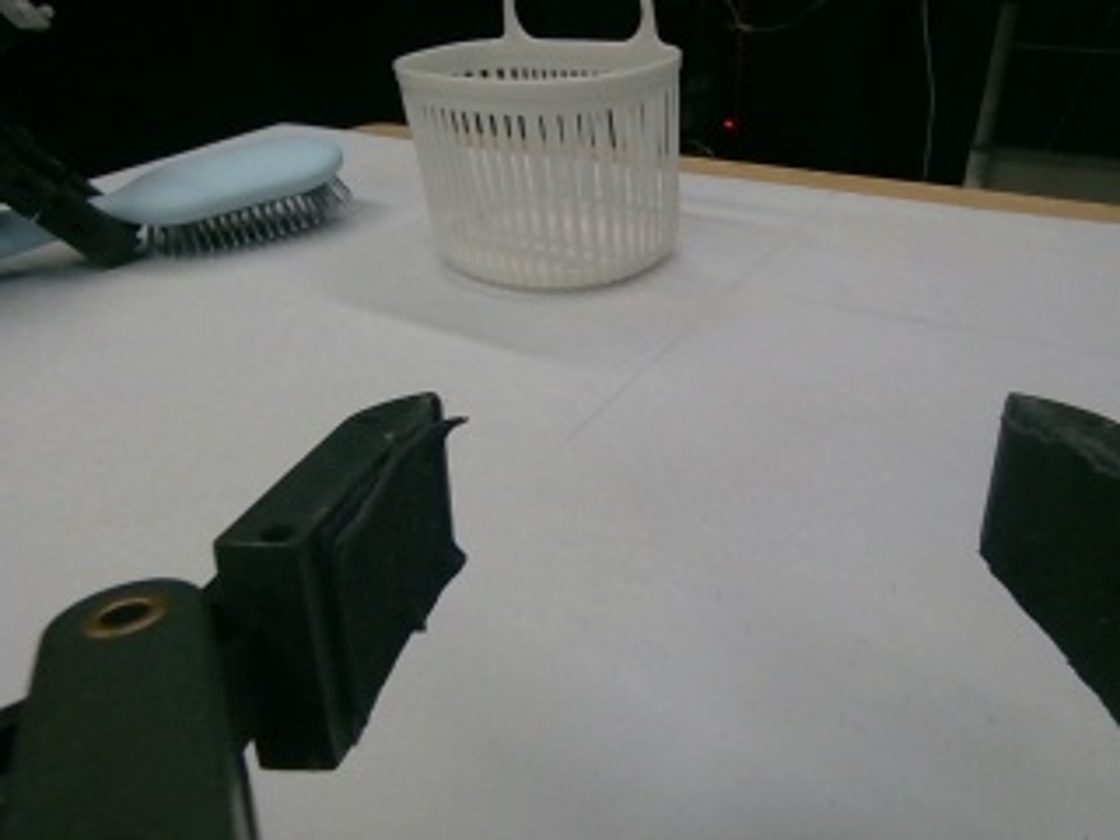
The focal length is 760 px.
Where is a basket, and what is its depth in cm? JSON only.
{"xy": [540, 117], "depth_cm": 30.3}
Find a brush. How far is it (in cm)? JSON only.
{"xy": [246, 194], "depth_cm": 40.4}
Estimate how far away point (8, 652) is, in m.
0.193
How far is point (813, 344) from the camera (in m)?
0.304
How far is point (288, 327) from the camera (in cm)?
33.9
